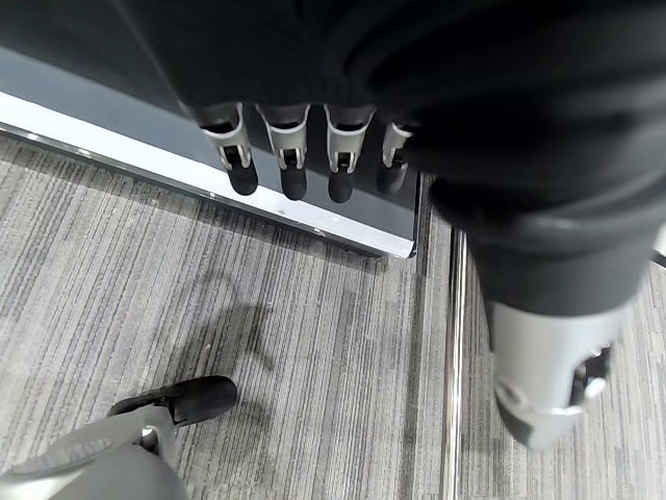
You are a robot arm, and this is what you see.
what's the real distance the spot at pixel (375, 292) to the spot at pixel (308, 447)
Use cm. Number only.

32.7

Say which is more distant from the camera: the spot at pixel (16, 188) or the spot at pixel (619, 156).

spot at pixel (16, 188)

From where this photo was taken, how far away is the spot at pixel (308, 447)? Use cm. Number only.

58.1

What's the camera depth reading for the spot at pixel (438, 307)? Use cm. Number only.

76.7

